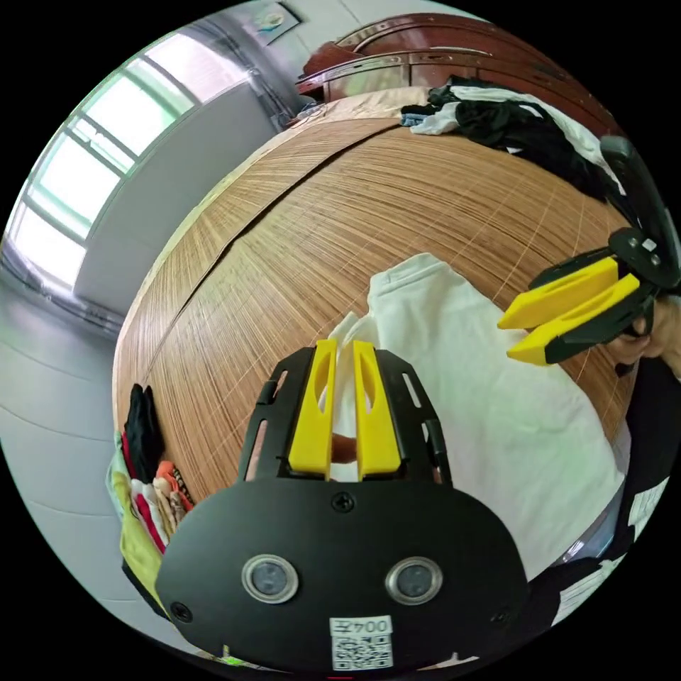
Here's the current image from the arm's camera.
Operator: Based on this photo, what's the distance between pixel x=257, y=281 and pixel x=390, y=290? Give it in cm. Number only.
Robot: 48
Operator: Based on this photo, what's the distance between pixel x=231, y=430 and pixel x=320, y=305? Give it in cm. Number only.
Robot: 45
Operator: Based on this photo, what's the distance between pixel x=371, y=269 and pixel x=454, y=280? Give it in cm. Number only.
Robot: 21
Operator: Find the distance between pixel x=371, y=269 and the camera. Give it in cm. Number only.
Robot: 49
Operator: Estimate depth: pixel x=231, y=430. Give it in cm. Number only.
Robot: 51
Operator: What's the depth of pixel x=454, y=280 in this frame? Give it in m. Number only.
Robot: 0.38
